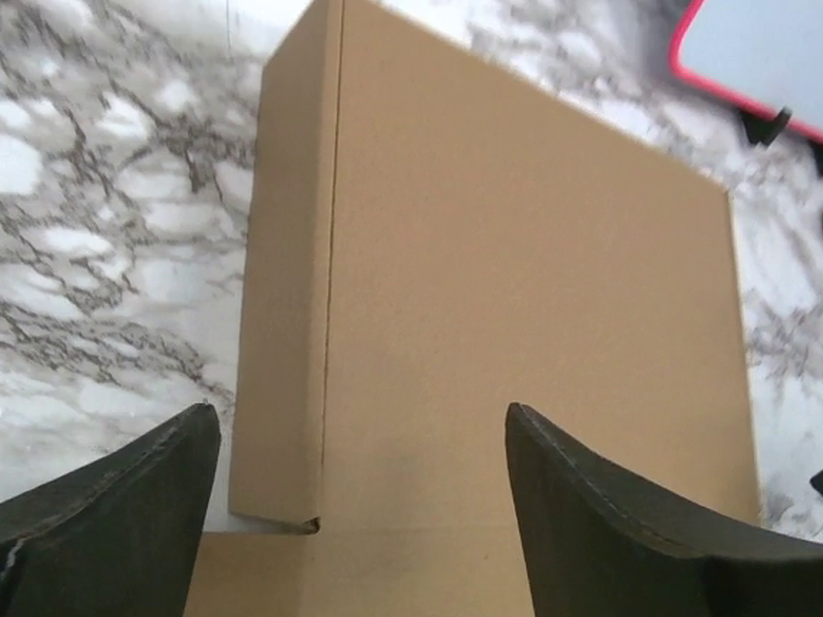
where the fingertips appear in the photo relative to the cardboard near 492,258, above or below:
below
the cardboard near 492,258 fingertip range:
10.6 centimeters
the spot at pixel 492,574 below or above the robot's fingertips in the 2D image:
below
